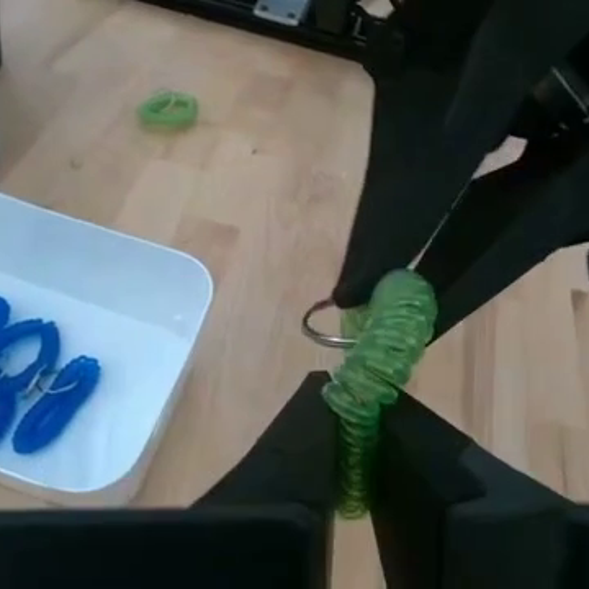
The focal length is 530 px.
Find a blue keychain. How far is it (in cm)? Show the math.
Location: (49, 416)
Edge pixels: (20, 452), (95, 359)
Size in the image = √((95 − 20)² + (452 − 359)²) = 119 px
True size ≈ 6.5 cm
Depth = focal length × true size ÷ size in the image = 530 × 6.5 ÷ 119 = 28.9 cm
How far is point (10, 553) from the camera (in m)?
0.036
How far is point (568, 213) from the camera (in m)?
0.109
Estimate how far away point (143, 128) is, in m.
0.461
